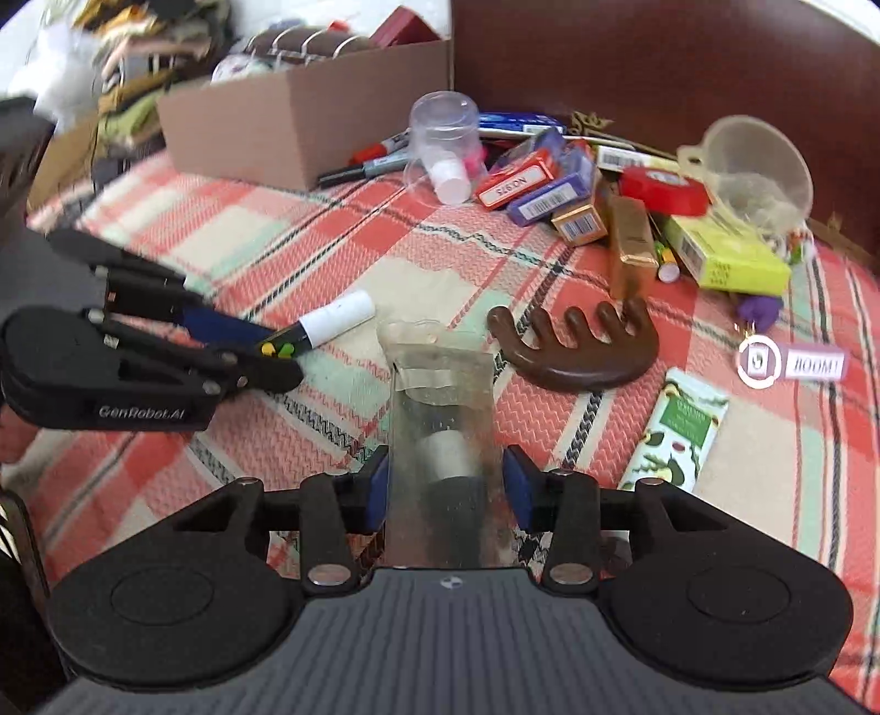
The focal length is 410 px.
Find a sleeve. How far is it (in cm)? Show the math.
Location: (440, 419)
Opposite edges: (389, 446), (496, 443)
Apparent size = sqrt((496 - 389)**2 + (446 - 443)**2) = 107 px
Physical size ~ 3.4 cm
Distance = focal length * physical size / apparent size = 410 * 3.4 / 107 = 13.0 cm
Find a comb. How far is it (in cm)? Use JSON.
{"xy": [583, 347], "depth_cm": 19.4}
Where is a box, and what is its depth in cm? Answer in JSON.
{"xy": [297, 133], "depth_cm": 29.8}
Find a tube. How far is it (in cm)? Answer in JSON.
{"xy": [682, 435], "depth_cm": 15.8}
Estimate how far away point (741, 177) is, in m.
0.22
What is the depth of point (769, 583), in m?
0.04
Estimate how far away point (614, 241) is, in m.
0.23
